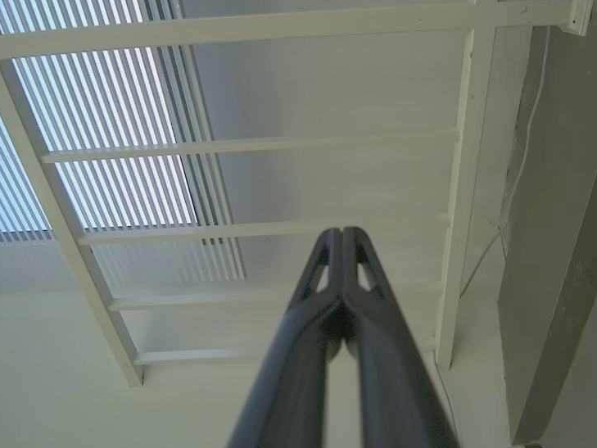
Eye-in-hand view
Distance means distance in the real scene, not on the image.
A straight line from the spot at (261, 242) to the spot at (147, 416) would be 56.6 cm long.
The distance from the camera to the spot at (508, 174) is 97.5 cm.
Of the pair the spot at (522, 115) and the spot at (5, 366), the one farther out is the spot at (5, 366).
The spot at (261, 242) appears at a camera distance of 117.9 cm.
